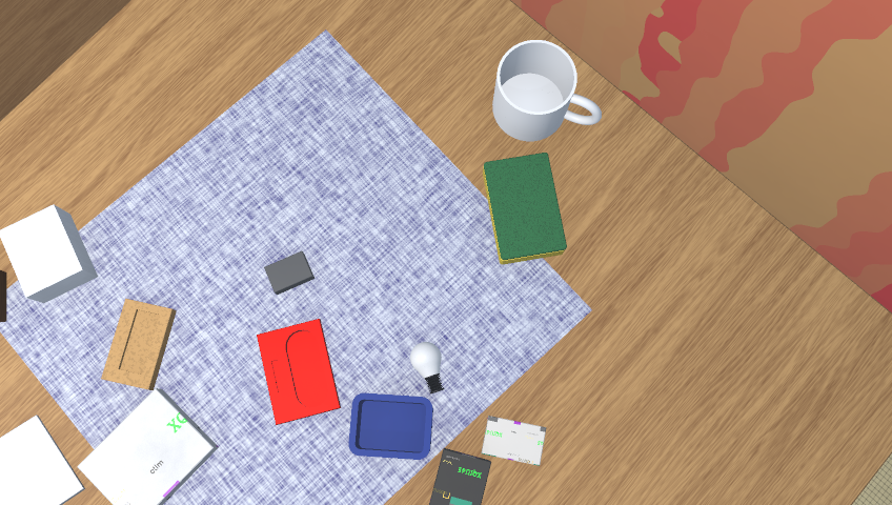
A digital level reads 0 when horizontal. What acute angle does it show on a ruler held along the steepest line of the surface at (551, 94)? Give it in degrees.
~0 deg

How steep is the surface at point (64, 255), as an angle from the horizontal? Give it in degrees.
~0 deg

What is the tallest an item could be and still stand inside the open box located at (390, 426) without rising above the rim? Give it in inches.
~1.5 inches

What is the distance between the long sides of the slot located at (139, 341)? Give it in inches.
~1.0 inches

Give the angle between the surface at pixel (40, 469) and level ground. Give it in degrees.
~13 deg

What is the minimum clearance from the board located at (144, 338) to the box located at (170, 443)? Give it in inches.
~0.2 inches

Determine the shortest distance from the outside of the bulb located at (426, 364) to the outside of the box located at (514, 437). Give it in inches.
~2.1 inches

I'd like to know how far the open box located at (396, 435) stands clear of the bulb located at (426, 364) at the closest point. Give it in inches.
~0.2 inches

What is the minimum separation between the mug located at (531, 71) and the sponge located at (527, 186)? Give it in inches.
~1.0 inches

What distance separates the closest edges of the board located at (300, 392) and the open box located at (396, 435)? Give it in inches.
~0.6 inches

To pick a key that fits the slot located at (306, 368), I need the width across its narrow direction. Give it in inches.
~1.3 inches

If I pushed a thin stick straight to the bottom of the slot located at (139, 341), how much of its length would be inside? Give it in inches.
~0.2 inches

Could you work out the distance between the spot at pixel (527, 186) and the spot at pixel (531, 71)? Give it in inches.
~5.7 inches

